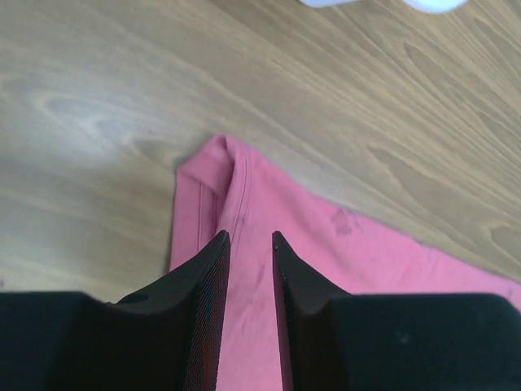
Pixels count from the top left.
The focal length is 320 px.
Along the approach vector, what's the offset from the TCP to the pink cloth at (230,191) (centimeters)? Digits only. 5.9
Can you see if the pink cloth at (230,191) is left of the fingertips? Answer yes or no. yes
